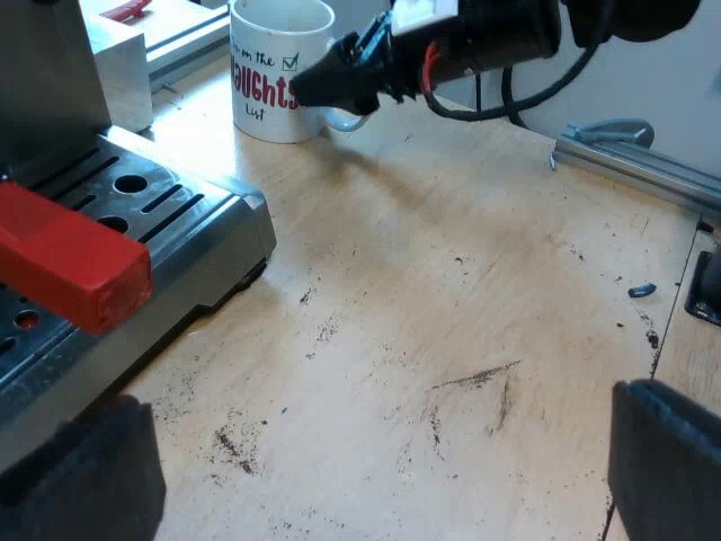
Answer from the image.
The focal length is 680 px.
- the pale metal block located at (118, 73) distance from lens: 501 millimeters
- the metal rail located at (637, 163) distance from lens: 584 millimeters
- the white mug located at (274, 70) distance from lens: 526 millimeters
